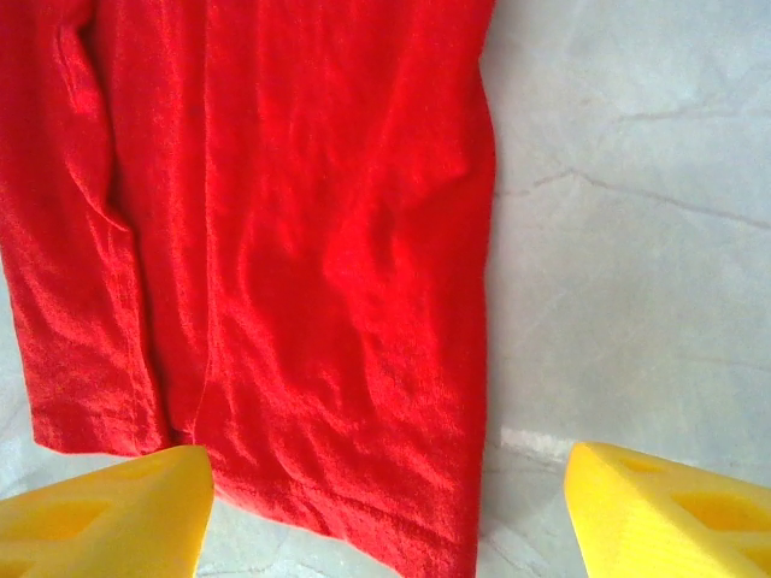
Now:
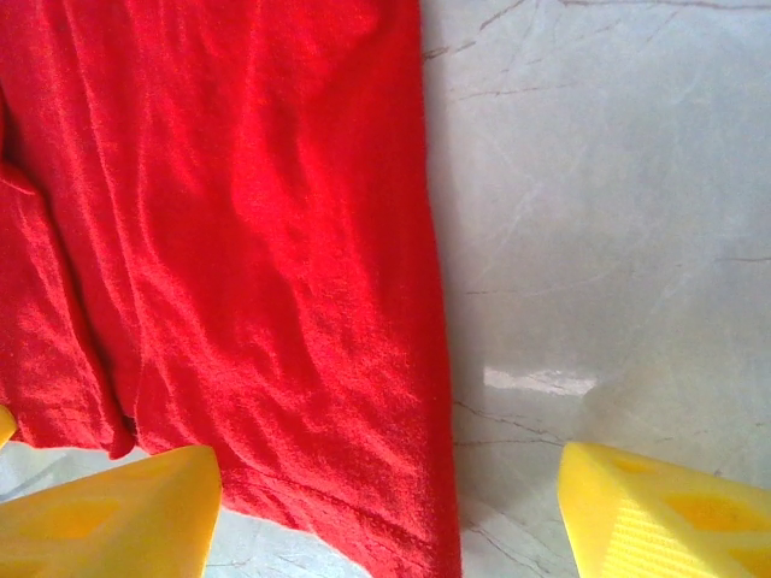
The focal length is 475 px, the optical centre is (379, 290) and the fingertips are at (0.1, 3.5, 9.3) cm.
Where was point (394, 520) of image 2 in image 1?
[428, 526]
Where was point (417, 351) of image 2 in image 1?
[467, 397]
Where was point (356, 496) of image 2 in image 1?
[395, 506]
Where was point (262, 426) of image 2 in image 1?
[314, 446]
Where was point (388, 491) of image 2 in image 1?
[425, 503]
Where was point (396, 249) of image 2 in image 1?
[459, 323]
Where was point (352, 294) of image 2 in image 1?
[419, 350]
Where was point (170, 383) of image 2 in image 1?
[233, 404]
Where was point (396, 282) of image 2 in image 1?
[458, 346]
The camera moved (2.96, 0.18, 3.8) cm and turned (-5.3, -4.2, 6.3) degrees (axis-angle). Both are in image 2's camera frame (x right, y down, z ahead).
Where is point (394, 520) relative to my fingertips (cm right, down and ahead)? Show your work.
In image 1: (428, 526)
Lens distortion: small
With the camera's turn undone = (428, 526) rotated by (5.3, 4.2, -6.3) degrees = (483, 468)
Disparity in x = 483 − 394 = 89 px
Pixels from centre = 483 − 379 = 104 px
Depth = (focal length × move right − pixels from centre × move ahead) / disparity = (475 × 2.96 − 104 × 3.8) / 89 = (1406 − 395.2) / 89 = 1010.8 / 89 = 11.4 cm
Right of the camera = (x − centre x) × depth / focal length = (394 − 379) × 11.4 / 475 = 0.4 cm
Down from the camera = (y − centre y) × depth / focal length = (520 − 290) × 11.4 / 475 = 5.5 cm
From the fingertips = (right, down, depth) − fingertips = (0.4, 5.5, 11.4) − (0.1, 3.5, 9.3) = (0.3, 2.0, 2.1) cm
Between the fingers? no
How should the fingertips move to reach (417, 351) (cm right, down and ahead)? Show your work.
In image 1: (467, 397)
Lens distortion: small
With the camera's turn undone = (467, 397) rotated by (5.3, 4.2, -6.3) degrees = (511, 341)
Disparity in x = 511 − 417 = 94 px
Pixels from centre = 511 − 379 = 132 px
Depth = (focal length × move right − pixels from centre × move ahead) / disparity = (475 × 2.96 − 132 × 3.8) / 94 = (1406 − 501.6) / 94 = 904.4 / 94 = 9.6 cm
Right of the camera = (x − centre x) × depth / focal length = (417 − 379) × 9.6 / 475 = 0.8 cm
Down from the camera = (y − centre y) × depth / focal length = (351 − 290) × 9.6 / 475 = 1.2 cm
From the fingertips = (right, down, depth) − fingertips = (0.8, 1.2, 9.6) − (0.1, 3.5, 9.3) = (0.7, -2.3, 0.3) cm
Between the fingers? no
